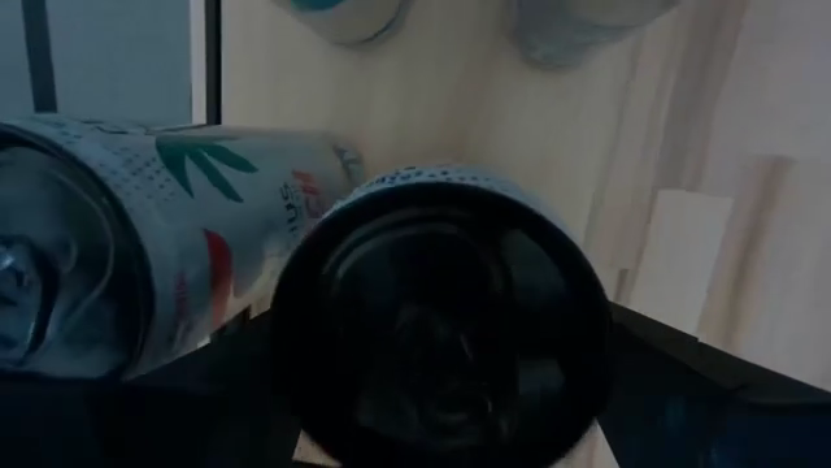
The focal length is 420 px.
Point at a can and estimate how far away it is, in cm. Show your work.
Pixel: (439, 297)
Endpoints: (273, 317), (609, 317)
Size in pixels = 609 - 273 = 336 px
Actual size ~ 6.1 cm
Distance = focal length * actual size / size in pixels = 420 * 6.1 / 336 = 7.6 cm
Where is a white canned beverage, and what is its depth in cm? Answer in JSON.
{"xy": [157, 221], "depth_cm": 7.2}
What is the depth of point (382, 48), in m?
0.205
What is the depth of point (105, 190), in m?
0.068
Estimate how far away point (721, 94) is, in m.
0.231
